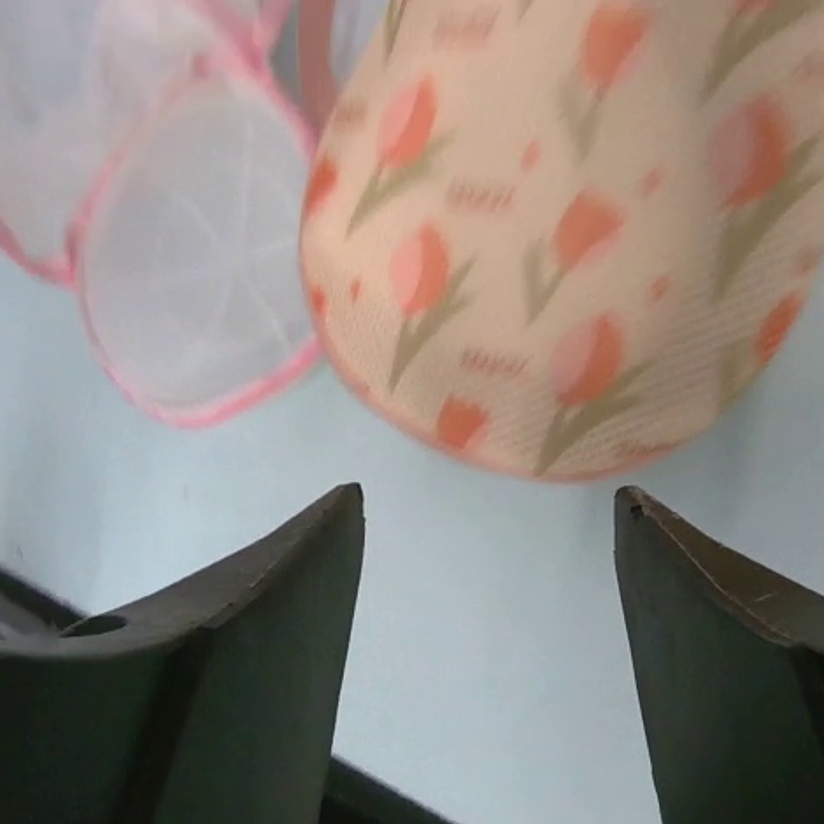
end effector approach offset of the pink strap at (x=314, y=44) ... 0.241 m.
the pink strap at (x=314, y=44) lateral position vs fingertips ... 0.078 m left.
